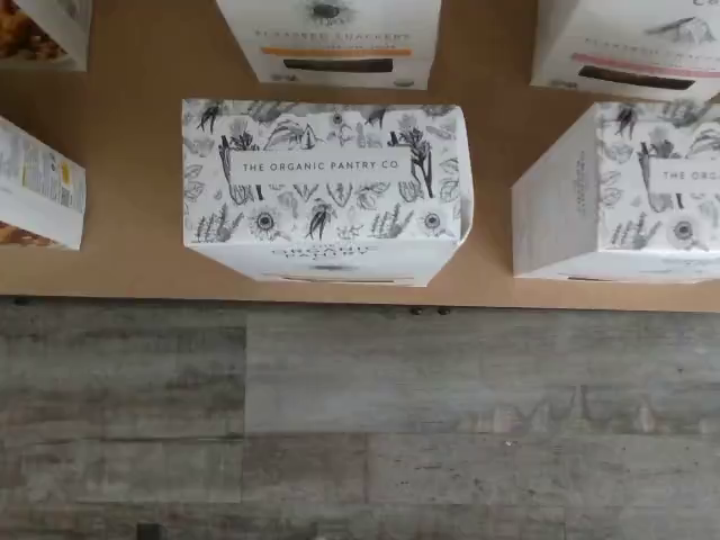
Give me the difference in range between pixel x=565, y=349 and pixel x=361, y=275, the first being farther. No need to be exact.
~15 cm
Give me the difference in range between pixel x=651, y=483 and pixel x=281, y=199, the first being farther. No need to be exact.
~24 cm
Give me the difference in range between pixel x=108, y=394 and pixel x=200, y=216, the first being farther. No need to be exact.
~25 cm
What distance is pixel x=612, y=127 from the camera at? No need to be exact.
~29 cm
